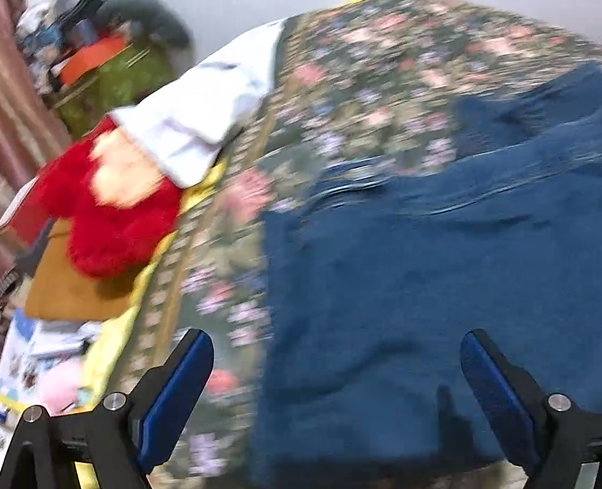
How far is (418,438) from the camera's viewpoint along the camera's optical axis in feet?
0.487

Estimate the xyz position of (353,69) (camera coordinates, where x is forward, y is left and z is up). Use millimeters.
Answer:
(442, -74, 262)

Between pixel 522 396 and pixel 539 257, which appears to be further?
pixel 539 257

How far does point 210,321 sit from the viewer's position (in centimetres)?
22.3

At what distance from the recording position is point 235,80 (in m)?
0.515

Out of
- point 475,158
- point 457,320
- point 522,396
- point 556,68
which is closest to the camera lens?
point 522,396

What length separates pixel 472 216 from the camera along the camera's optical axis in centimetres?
22.0

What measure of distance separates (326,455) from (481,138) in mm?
265

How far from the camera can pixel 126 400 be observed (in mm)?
70

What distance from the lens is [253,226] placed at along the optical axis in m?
0.283

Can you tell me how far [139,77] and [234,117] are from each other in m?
1.087

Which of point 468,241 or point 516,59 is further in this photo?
point 516,59

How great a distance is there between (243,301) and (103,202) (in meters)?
0.270

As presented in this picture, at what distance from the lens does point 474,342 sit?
91 mm

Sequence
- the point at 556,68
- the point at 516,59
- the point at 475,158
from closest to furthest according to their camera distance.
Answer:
1. the point at 475,158
2. the point at 556,68
3. the point at 516,59

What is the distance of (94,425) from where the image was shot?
6.0 centimetres

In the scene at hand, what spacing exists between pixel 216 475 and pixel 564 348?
0.770 feet

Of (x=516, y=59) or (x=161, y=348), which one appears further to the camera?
(x=516, y=59)

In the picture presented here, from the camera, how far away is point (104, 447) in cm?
5.3

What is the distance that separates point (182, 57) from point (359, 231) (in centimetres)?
162.3

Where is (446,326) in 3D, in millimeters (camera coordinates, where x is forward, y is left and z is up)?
(180, -87, -50)

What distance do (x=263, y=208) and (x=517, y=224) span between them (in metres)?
0.213

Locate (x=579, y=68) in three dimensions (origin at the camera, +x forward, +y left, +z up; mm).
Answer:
(195, -259, 171)
